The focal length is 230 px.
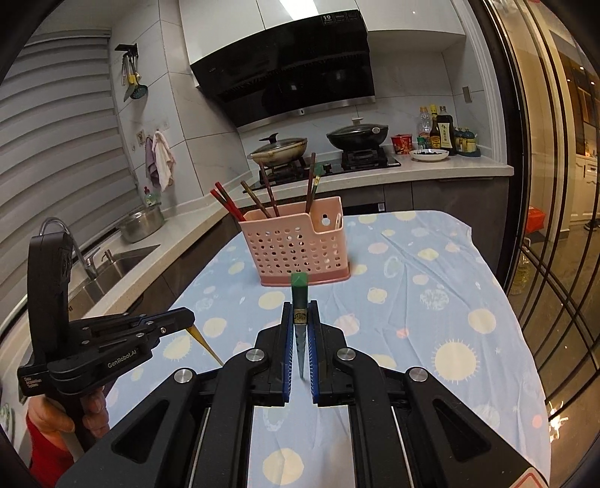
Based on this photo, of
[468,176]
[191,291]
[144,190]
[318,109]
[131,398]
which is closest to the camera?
[131,398]

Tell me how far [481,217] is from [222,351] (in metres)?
1.109

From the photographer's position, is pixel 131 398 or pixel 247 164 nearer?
pixel 131 398

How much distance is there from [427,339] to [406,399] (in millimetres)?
263

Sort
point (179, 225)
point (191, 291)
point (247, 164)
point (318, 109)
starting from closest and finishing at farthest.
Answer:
point (191, 291) → point (179, 225) → point (318, 109) → point (247, 164)

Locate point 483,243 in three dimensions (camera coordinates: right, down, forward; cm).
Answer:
(88.6, -4.6, 87.7)

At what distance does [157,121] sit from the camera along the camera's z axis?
87.6 cm

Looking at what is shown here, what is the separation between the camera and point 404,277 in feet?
1.300

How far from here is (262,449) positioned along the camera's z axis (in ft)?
0.629

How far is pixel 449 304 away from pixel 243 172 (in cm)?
143.0

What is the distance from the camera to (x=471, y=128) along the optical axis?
0.915 m

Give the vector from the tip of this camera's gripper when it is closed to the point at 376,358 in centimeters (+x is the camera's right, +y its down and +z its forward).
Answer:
(9.7, 10.3, 14.4)

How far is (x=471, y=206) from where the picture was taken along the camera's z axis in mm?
808

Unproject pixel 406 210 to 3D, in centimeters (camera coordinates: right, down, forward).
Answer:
(44.0, -17.9, 90.0)

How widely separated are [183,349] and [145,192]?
3.584 feet

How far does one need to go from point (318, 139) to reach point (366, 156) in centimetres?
42.3

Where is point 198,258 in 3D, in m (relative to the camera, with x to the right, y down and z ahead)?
(-0.387, 0.021, 0.815)

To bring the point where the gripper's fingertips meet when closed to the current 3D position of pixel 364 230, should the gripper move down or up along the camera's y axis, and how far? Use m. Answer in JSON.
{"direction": "up", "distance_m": 0.093}

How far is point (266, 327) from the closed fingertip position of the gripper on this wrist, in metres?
0.266

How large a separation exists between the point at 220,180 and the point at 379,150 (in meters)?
0.858

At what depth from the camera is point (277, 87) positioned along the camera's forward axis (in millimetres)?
1083

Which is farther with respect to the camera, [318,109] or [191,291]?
[318,109]

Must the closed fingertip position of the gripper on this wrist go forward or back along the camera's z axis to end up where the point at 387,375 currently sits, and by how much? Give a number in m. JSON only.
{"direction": "back", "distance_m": 0.057}

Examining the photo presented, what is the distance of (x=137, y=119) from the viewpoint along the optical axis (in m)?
0.879

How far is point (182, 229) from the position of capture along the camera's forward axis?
33.24 inches

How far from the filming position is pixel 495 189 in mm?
736
